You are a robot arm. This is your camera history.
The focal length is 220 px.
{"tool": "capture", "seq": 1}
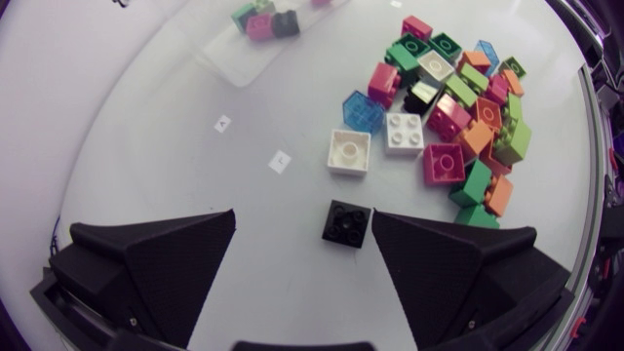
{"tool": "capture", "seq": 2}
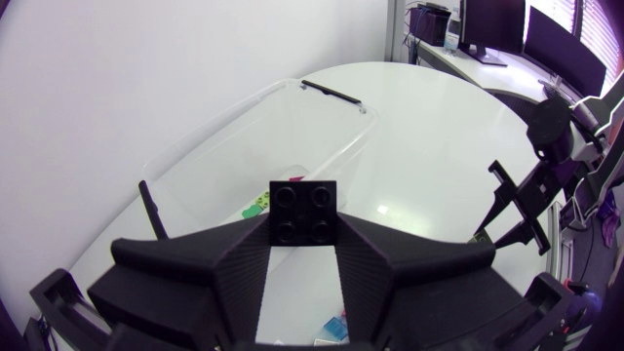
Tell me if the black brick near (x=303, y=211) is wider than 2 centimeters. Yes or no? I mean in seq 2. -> Yes.
